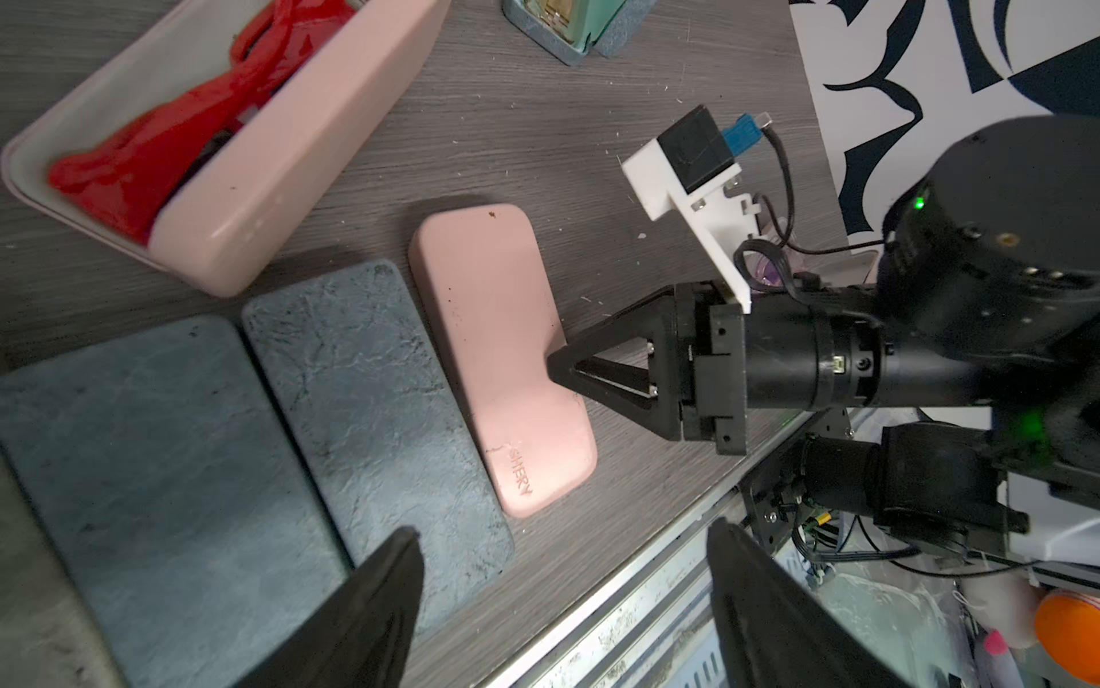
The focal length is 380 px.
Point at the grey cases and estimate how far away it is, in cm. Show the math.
Location: (382, 405)
Edge pixels: (312, 279), (462, 605)
Apparent span = sqrt((462 - 312)**2 + (605 - 279)**2) = 359 px
Real span ~ 15.7 cm
Distance from the camera = focal length * real span / apparent span = 380 * 15.7 / 359 = 16.6 cm
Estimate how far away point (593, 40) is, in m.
0.292
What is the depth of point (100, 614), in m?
0.124
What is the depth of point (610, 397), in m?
0.202
